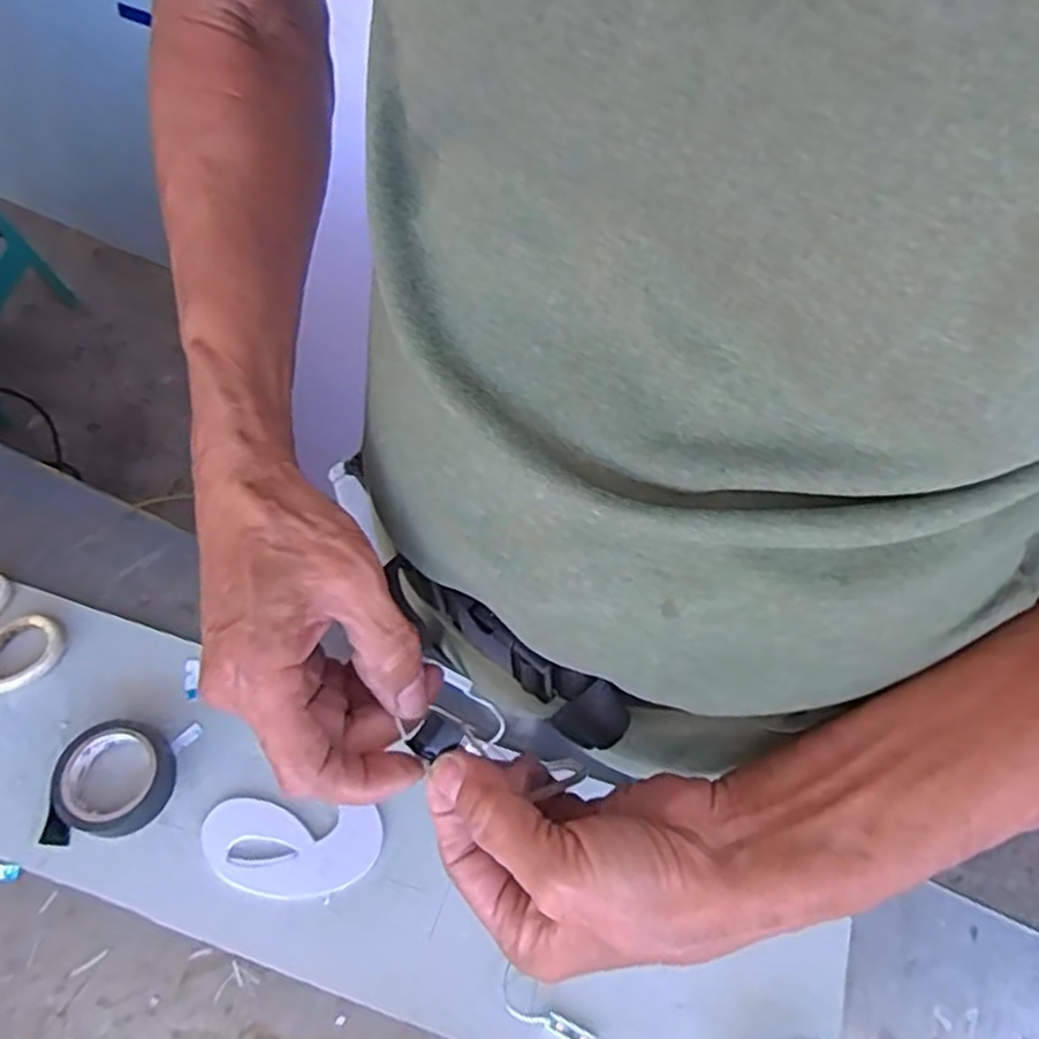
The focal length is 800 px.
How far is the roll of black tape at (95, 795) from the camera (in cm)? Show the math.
Endpoints: (50, 783), (175, 783)
True size ≈ 6.7 cm
Size in pixels = 175 - 50 = 125 px
Depth = focal length · true size / size in pixels = 800 · 6.7 / 125 = 42.9 cm
